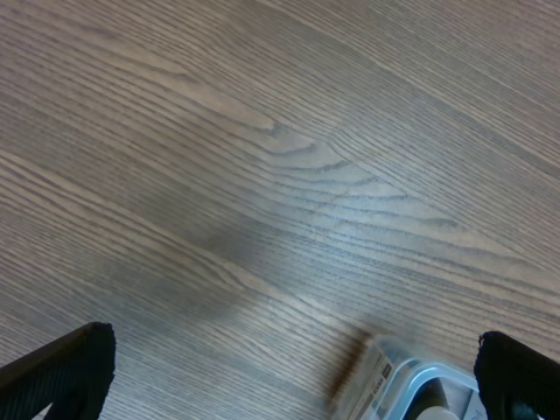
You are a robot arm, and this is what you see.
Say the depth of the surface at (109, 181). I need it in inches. 12.2
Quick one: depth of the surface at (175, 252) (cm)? 31.3
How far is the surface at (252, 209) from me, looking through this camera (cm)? 31.9
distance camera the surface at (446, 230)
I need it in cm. 33.4
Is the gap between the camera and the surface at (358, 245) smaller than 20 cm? No
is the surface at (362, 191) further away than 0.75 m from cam No
